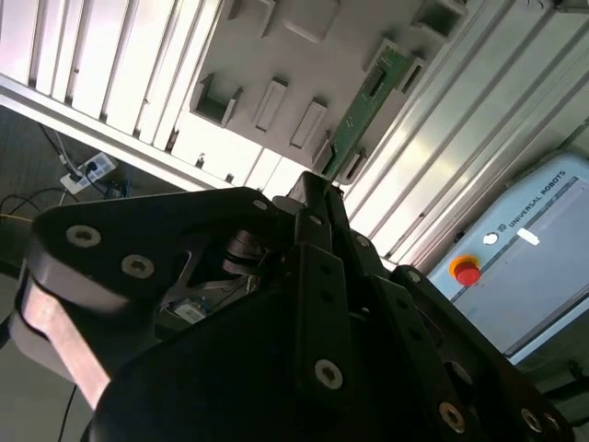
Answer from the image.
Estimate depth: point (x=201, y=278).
about 10.6 cm
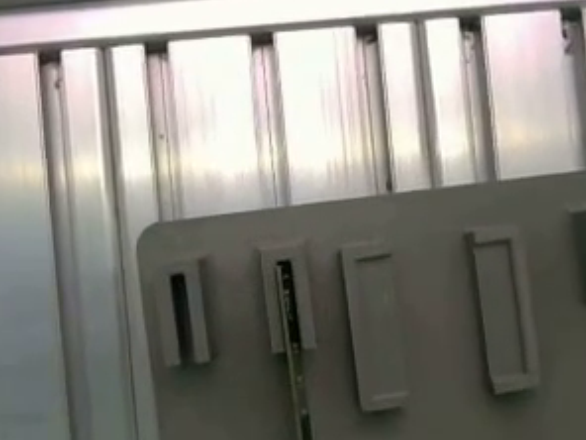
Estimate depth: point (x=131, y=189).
about 29.4 cm
